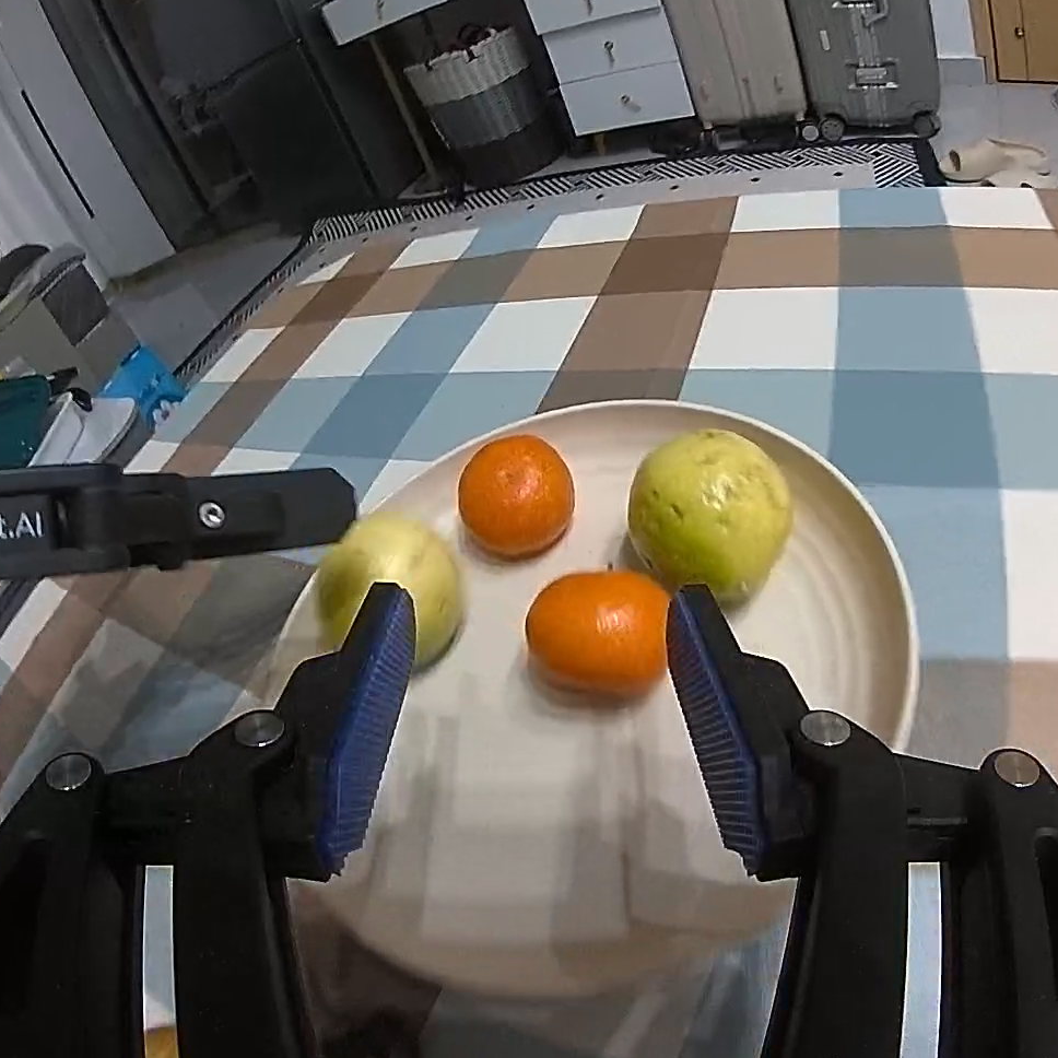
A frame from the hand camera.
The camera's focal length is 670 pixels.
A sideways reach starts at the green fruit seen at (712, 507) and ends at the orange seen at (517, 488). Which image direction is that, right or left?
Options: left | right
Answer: left
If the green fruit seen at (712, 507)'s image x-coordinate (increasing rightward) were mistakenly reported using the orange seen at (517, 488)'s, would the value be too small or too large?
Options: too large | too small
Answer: too small
